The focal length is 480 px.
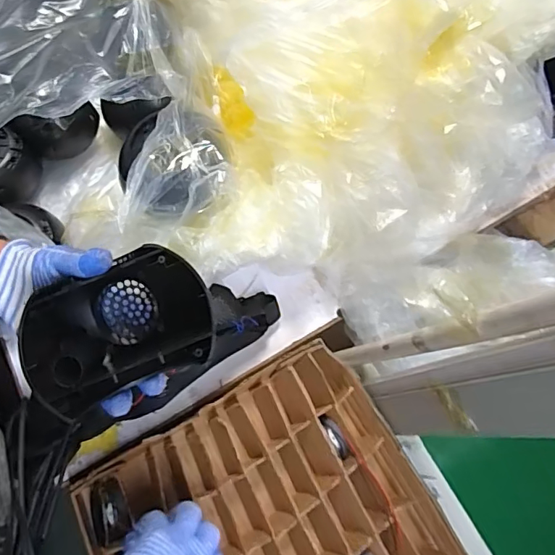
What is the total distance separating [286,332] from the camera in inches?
24.85

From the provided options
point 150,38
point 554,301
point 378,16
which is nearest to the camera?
point 554,301

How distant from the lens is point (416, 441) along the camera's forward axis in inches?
25.31

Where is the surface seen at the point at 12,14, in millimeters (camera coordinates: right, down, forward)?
(-342, -338, 520)

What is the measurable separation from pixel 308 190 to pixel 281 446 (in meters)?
0.269

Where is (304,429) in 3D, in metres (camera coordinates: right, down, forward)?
(0.020, 0.149, 0.567)

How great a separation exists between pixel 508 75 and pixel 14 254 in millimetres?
573

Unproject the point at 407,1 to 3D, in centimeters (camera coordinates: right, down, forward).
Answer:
(12.3, -26.2, 44.0)

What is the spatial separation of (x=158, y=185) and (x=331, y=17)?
0.796ft

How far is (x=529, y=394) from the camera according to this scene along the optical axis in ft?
1.201

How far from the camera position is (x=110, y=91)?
20.57 inches

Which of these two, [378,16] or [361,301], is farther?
[361,301]

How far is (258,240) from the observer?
550 millimetres

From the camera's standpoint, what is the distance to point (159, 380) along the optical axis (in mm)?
376

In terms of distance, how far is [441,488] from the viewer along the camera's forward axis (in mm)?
646

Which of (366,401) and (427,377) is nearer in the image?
(427,377)

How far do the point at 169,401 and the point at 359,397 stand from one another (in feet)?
0.682

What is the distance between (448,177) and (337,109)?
200 millimetres

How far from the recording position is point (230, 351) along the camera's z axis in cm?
59.6

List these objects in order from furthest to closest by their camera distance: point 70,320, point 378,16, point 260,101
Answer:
point 260,101
point 378,16
point 70,320

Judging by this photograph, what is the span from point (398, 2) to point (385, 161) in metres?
0.160

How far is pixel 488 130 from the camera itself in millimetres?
621
